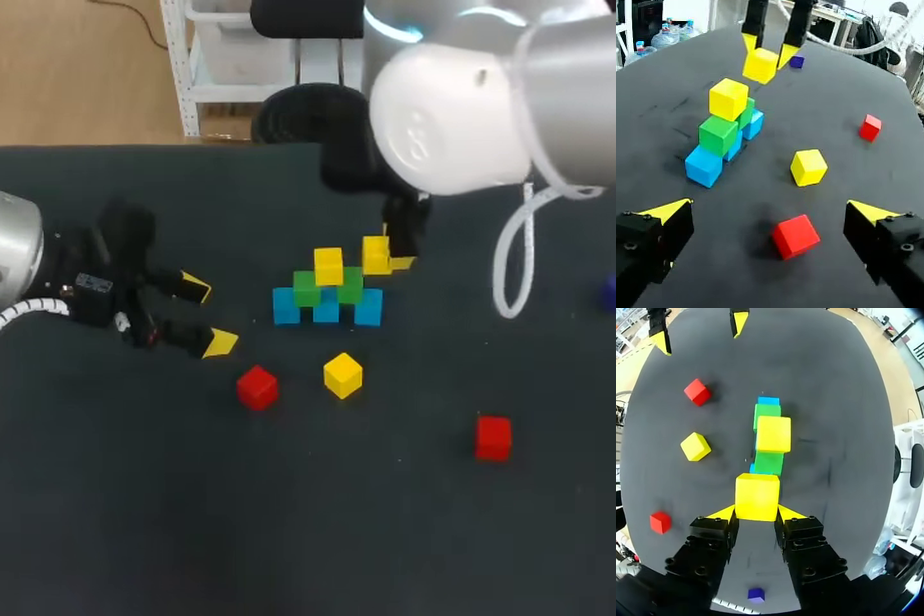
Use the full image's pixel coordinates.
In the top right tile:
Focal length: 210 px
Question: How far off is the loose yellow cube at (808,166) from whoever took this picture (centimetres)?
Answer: ~23.2cm

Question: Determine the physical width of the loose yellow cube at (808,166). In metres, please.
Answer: ~0.043m

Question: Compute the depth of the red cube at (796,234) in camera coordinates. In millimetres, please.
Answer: ~168mm

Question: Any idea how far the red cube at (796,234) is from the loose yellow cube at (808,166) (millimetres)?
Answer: ~83mm

